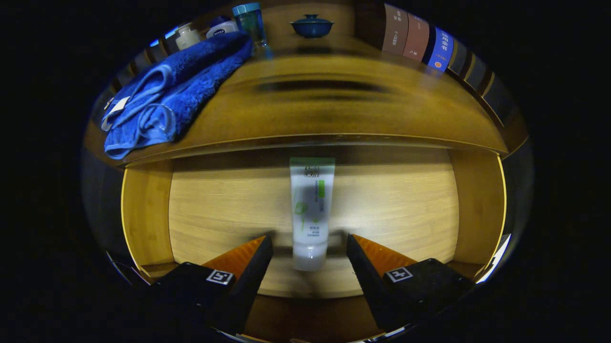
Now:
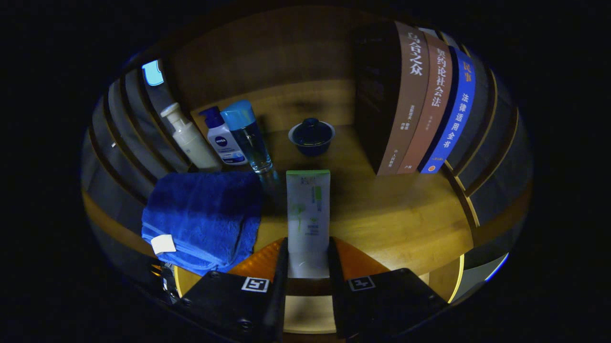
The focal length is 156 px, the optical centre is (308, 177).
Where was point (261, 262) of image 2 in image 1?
on the gripper
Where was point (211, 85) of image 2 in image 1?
out of view
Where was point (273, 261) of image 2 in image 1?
on the gripper
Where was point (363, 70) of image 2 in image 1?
out of view
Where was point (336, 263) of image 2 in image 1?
on the gripper
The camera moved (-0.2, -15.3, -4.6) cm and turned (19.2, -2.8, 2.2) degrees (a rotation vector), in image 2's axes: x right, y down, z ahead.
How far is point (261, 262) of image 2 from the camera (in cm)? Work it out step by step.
In image 1: it moves with the camera, so can't triangulate
Estimated depth ≈ 9.3 cm
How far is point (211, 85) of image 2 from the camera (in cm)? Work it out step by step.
In image 1: out of view, so can't triangulate
Estimated depth ≈ 21.8 cm
